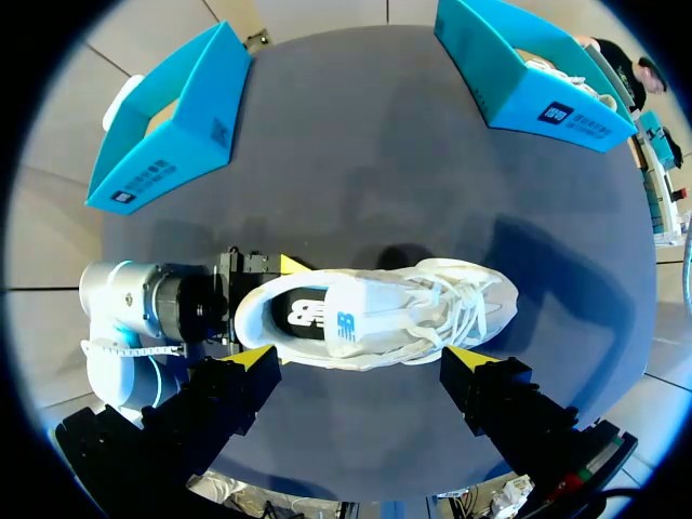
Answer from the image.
Input: farther from camera: the dark insole or the white tongue?
a) the white tongue
b) the dark insole
Output: b
Input: gripper aperture needed for the shoe @ [342, 319]?
a) 11.8 inches
b) 6.1 inches
c) 23.1 inches
d) 3.1 inches
Output: d
Input: how far between the dark insole @ [296, 308] and the blue box @ [522, 105]
a) 30.6 inches
b) 60.8 inches
c) 15.4 inches
Output: c
Input: What is the true 3D distance from the shoe @ [342, 319] to the white tongue @ [369, 318]?
a) 0.4 inches
b) 0.1 inches
c) 0.2 inches
d) 0.9 inches
Output: d
